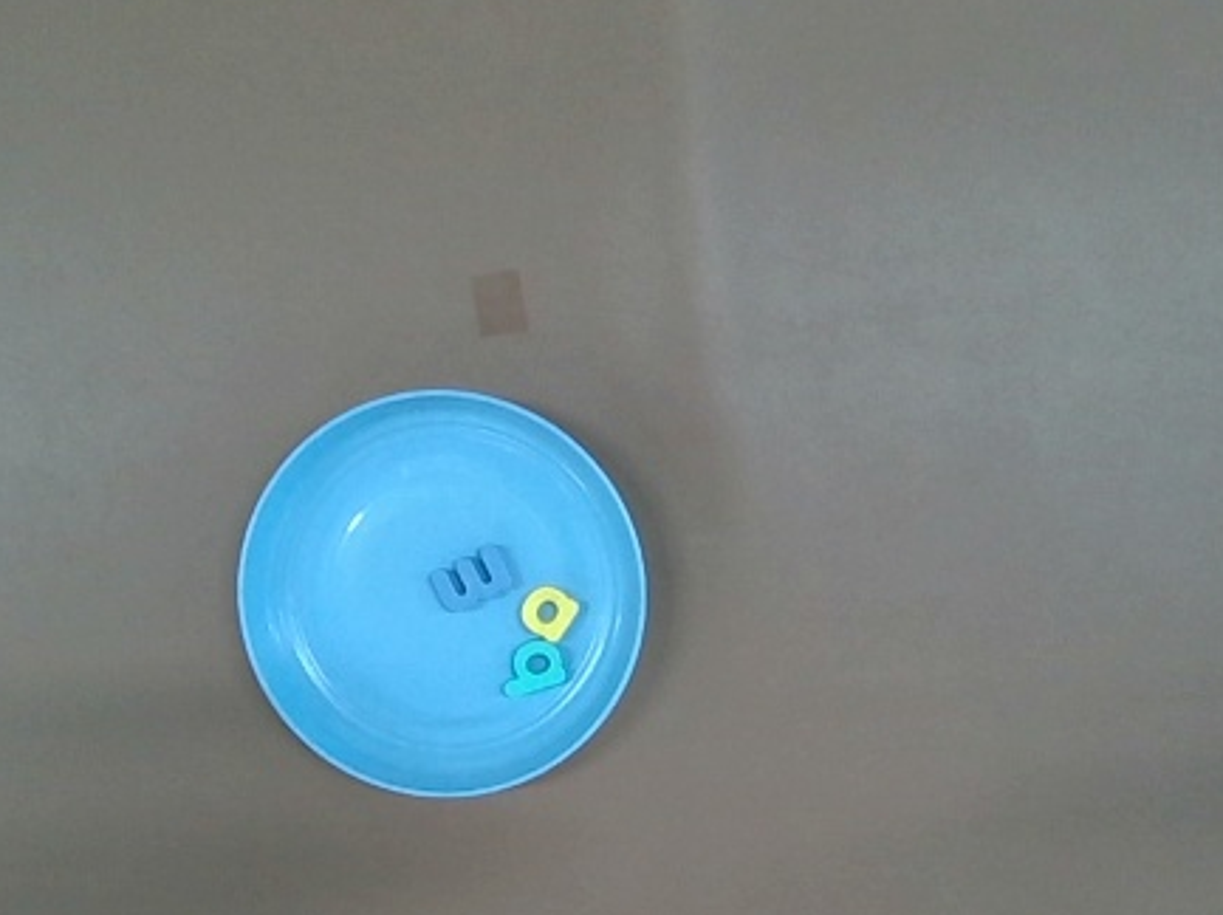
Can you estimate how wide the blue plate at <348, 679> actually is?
19.9 cm
